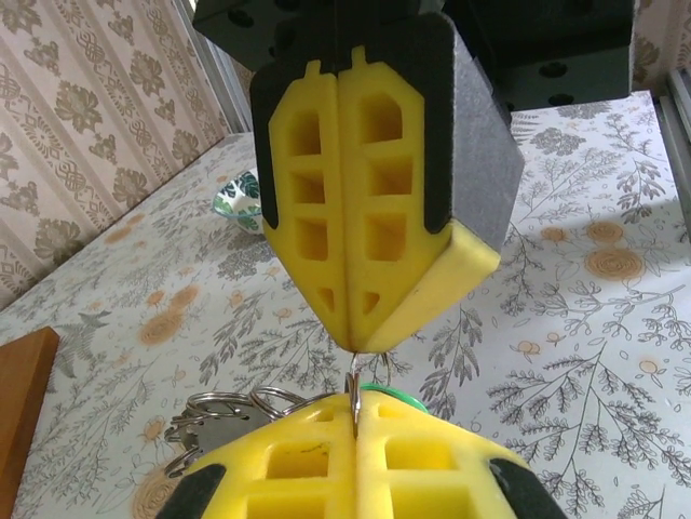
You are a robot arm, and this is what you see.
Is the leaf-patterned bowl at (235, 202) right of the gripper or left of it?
Left.

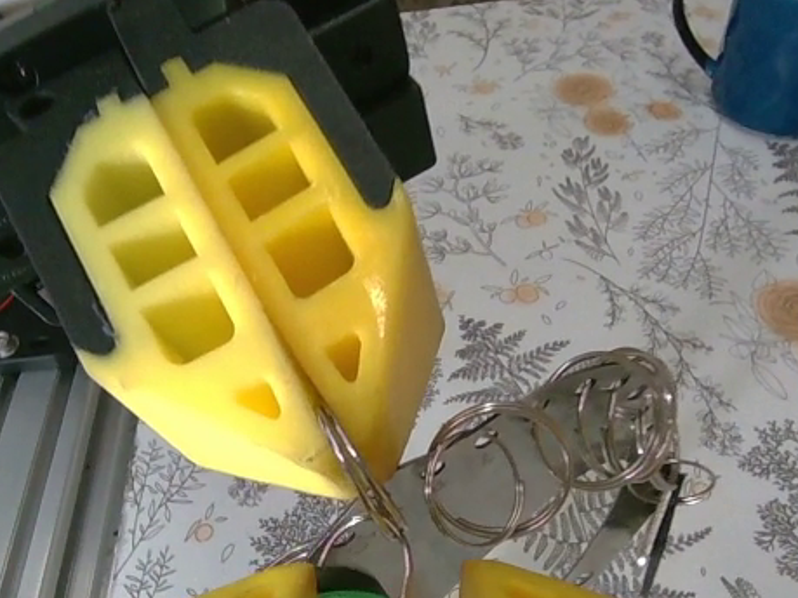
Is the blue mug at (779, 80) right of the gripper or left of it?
Right.

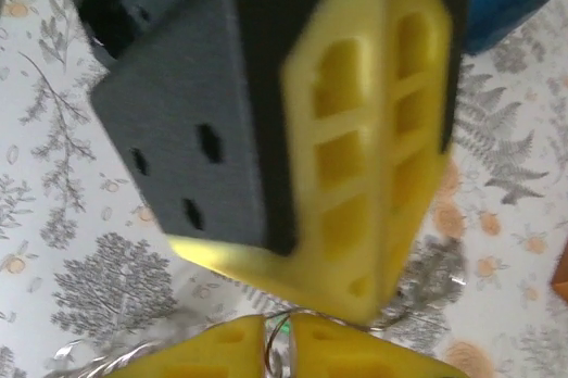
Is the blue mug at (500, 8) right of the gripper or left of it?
Right.

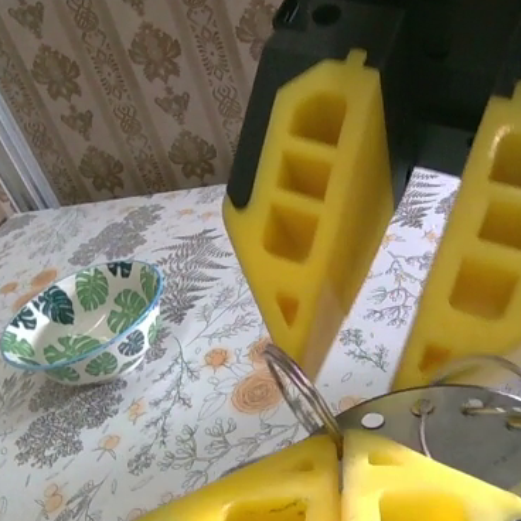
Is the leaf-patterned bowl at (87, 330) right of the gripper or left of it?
Left.

